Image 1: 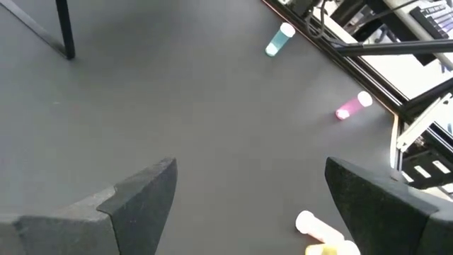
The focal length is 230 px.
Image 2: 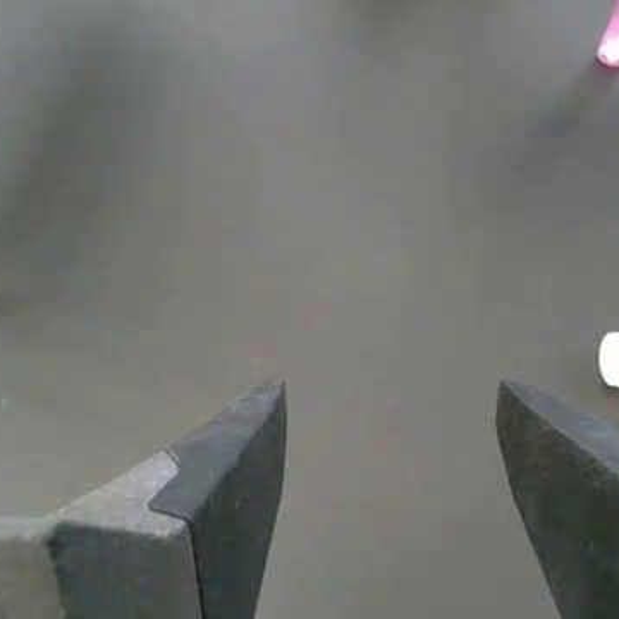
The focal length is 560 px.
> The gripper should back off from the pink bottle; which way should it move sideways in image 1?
left
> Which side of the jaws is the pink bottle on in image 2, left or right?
right
